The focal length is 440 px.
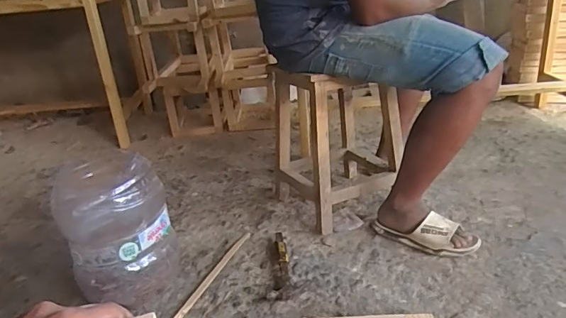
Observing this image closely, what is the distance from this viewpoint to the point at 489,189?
142.1cm

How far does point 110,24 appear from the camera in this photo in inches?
95.31

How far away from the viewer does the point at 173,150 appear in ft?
6.685

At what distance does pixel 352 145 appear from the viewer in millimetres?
1574

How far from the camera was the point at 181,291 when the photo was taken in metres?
1.082

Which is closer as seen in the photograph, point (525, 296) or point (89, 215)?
point (525, 296)

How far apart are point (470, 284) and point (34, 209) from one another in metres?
1.559

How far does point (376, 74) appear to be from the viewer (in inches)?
41.18

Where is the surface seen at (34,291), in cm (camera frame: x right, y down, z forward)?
(-71.0, 37.8, 124.4)

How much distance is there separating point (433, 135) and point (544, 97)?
139.8 cm

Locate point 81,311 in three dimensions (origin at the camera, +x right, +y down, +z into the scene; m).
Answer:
(-0.157, 0.119, 0.339)

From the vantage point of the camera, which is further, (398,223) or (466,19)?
(466,19)

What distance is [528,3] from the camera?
6.795ft

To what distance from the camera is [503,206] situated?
130.3cm

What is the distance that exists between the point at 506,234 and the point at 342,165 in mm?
618

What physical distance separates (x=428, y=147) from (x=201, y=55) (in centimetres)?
137.1

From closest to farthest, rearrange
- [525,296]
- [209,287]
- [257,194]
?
[525,296] < [209,287] < [257,194]

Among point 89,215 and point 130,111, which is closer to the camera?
point 89,215

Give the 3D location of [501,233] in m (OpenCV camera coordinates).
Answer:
(0.588, 0.201, 1.171)

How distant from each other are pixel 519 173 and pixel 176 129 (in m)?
1.578

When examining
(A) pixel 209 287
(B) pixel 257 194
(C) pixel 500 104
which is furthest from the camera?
(C) pixel 500 104

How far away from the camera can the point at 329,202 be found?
121.9cm

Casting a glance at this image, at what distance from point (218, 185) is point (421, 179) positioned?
80.7 centimetres
